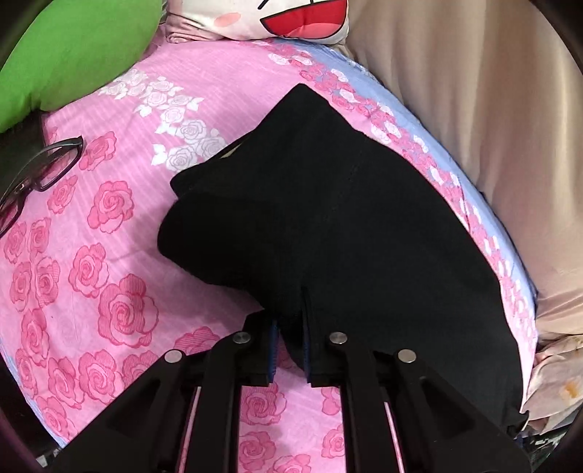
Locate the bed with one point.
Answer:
(109,254)

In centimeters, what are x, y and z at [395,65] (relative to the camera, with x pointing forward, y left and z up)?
(31.7, -21.6, 34.8)

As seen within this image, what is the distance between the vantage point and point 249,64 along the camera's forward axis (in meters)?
0.231

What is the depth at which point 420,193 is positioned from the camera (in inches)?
6.95

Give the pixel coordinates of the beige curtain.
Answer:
(491, 108)

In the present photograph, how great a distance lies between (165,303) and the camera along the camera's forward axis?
105mm

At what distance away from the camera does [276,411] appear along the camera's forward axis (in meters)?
0.102

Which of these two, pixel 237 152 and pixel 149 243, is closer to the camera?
pixel 149 243

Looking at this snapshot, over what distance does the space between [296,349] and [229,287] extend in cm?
5.2

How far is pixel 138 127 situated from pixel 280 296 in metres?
0.172

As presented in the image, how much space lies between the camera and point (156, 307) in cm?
10.2

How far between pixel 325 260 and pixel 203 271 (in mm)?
73

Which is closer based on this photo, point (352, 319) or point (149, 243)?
point (149, 243)

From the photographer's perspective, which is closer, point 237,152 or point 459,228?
point 237,152

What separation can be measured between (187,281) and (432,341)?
189mm

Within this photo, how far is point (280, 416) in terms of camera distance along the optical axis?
102 millimetres

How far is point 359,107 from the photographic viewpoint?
11.41 inches

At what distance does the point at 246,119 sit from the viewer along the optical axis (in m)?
0.182

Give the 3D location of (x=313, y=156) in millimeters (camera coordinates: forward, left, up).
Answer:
(146, -17, 54)

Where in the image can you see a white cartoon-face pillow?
(291, 18)
